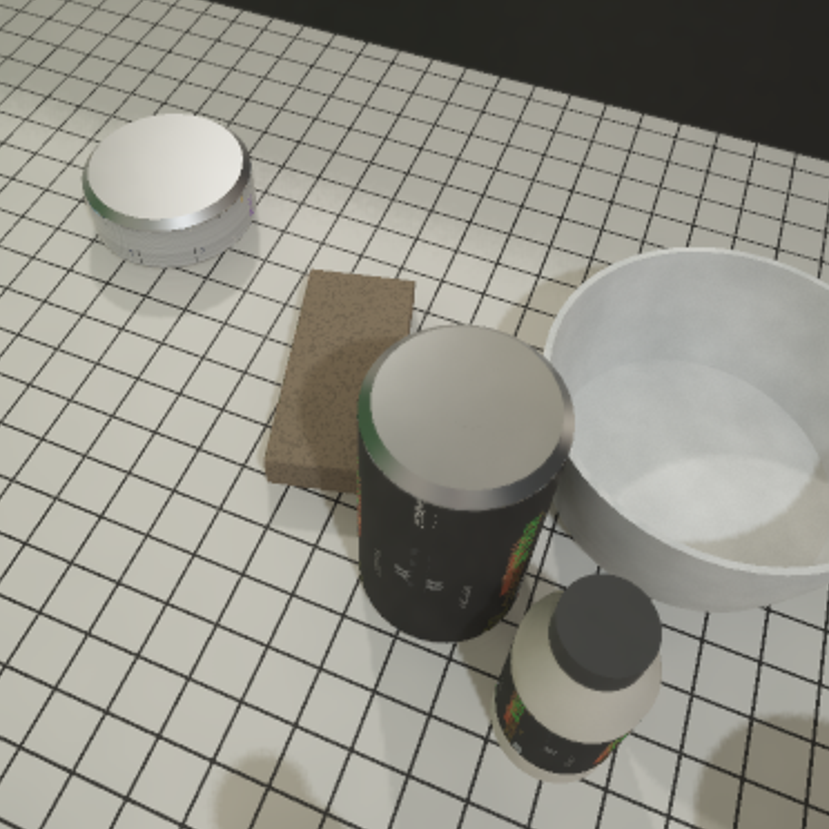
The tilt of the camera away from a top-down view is 32°.
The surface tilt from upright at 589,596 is 90°.
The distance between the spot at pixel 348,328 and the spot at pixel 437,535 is 160mm.
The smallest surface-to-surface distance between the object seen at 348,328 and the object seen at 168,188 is 51mm.
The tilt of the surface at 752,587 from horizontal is 84°.
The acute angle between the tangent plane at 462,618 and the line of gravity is 0°.
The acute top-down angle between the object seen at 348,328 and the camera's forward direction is 3°.
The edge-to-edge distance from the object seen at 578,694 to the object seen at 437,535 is 14mm.
